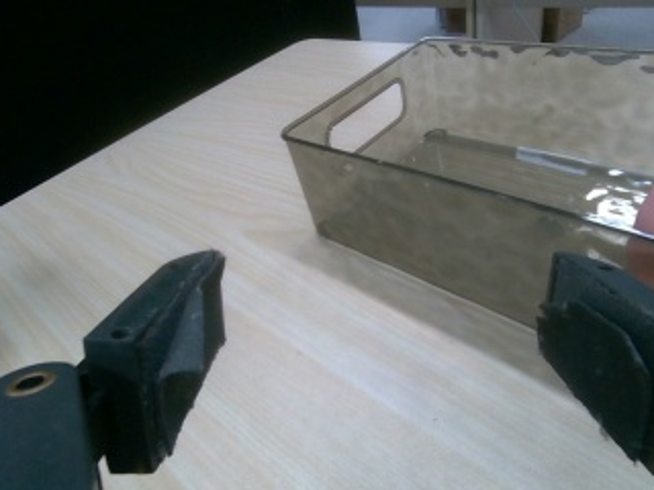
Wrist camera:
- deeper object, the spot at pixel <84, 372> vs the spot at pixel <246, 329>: the spot at pixel <246, 329>
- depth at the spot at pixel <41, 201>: 44.3 centimetres
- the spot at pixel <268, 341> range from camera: 24.6 centimetres
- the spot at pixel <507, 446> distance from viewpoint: 17.6 centimetres
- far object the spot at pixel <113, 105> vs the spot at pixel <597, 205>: the spot at pixel <113, 105>
